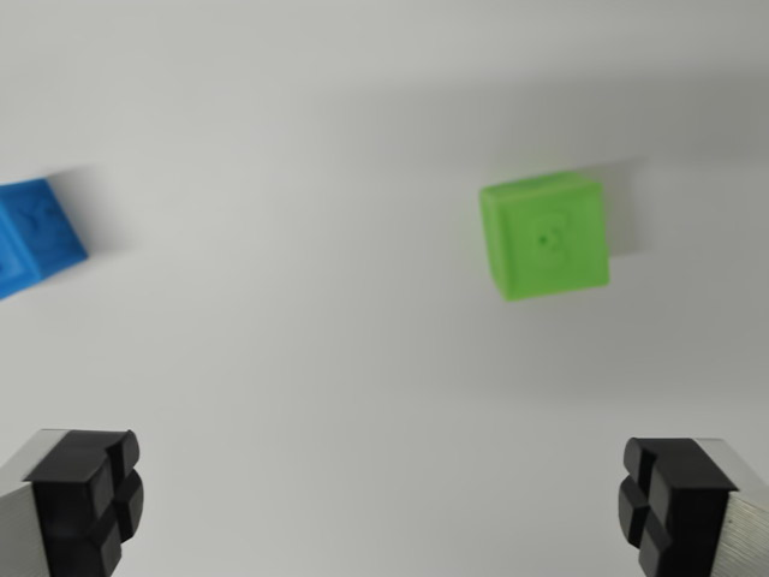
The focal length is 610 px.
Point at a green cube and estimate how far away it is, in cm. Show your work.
Pixel: (543, 222)
Endpoints: (537, 178), (556, 292)
Apparent size = sqrt((556 - 537)**2 + (292 - 178)**2) = 116 px
Physical size ~ 6.5 cm
Distance = focal length * physical size / apparent size = 610 * 6.5 / 116 = 34.2 cm
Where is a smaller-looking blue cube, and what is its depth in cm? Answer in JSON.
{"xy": [41, 245], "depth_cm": 33.2}
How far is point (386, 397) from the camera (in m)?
0.392
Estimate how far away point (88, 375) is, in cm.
39.1
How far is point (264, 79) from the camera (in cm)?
34.4
